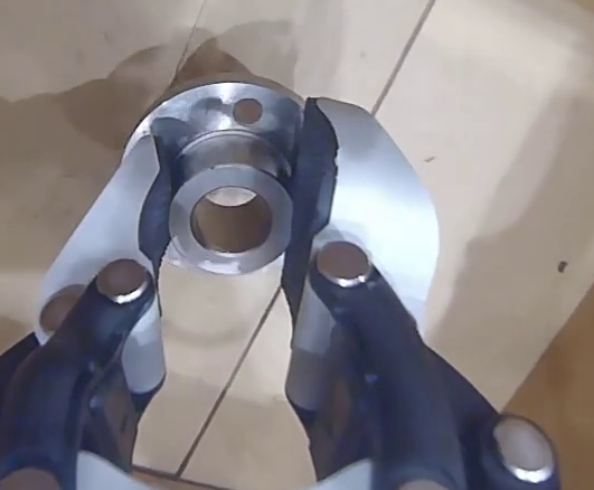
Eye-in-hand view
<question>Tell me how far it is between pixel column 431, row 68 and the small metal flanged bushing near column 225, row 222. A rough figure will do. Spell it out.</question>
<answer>eighty-three millimetres</answer>
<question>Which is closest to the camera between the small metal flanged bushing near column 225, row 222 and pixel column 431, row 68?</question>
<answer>the small metal flanged bushing near column 225, row 222</answer>
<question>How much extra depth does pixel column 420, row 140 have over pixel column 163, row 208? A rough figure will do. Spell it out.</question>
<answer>sixty-eight millimetres</answer>
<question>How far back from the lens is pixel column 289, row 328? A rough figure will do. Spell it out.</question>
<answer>two hundred five millimetres</answer>
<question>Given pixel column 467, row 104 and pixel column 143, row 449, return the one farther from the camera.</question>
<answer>pixel column 143, row 449</answer>
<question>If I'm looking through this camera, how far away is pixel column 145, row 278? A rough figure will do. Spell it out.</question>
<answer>eighty-eight millimetres</answer>
